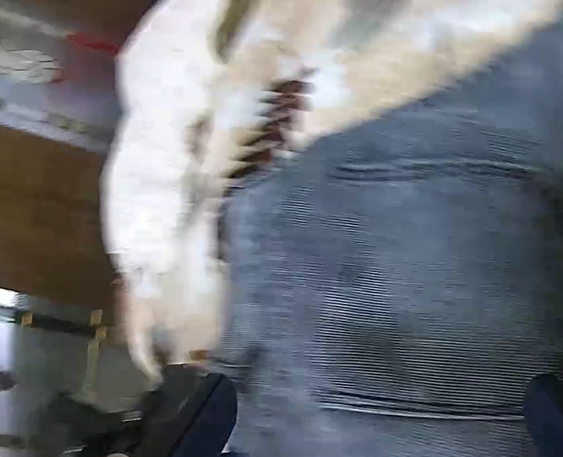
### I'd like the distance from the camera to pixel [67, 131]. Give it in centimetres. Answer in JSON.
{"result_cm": 104.3}

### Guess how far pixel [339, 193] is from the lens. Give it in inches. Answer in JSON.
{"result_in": 7.7}

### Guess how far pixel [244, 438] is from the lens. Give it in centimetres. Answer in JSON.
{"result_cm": 22.2}

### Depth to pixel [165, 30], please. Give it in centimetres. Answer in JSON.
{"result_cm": 55.5}

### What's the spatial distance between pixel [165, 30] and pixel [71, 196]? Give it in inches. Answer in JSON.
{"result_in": 27.1}

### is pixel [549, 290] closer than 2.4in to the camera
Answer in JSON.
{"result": false}

